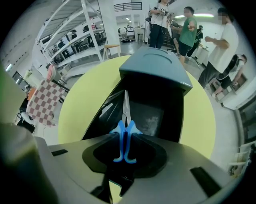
Query: distance camera the surface at (88,145)
Report lengths in centimetres.
Result: 7.0 cm
Query: distance camera the surface at (95,148)
Report lengths in centimetres.
Result: 6.9 cm
Query: distance camera the surface at (94,51)
Report lengths in centimetres.
Result: 84.6 cm
Query: what's the real distance the surface at (94,51) to the surface at (88,145)
Report lengths in centimetres.
Result: 142.5 cm
